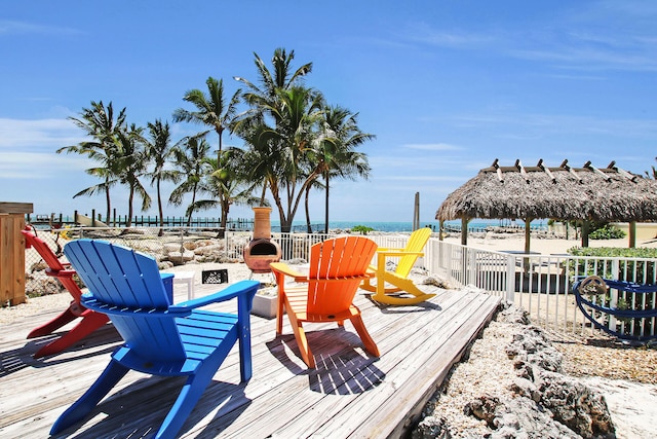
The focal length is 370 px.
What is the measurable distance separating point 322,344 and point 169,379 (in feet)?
4.30

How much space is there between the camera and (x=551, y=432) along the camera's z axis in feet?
7.80

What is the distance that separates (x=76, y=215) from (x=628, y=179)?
114ft

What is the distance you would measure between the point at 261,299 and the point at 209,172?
2228 centimetres

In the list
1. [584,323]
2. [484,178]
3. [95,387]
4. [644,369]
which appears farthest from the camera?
[484,178]

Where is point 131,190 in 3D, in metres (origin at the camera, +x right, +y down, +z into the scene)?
(-14.36, -2.10, 27.19)

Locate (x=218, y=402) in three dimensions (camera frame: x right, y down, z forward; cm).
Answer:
(-66, 109, 222)

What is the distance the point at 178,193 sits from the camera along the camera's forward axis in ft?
90.6

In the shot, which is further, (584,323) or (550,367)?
(584,323)

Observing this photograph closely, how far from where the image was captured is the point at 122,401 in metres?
2.24

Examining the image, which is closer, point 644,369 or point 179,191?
point 644,369

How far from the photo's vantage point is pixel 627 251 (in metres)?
8.02

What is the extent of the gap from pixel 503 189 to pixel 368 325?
1060 centimetres

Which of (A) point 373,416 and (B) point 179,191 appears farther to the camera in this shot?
(B) point 179,191

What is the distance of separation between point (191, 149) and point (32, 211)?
23.8m

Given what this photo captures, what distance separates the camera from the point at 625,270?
18.4 feet

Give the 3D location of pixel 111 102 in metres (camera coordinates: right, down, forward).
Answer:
(-16.62, -8.96, 28.50)

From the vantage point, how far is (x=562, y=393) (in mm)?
2871

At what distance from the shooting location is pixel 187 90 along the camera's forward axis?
23.6m

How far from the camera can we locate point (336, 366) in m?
2.85

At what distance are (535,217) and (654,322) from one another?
23.0 ft

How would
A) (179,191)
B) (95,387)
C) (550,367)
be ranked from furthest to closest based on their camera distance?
(179,191) > (550,367) > (95,387)

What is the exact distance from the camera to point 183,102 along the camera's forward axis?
24078 mm
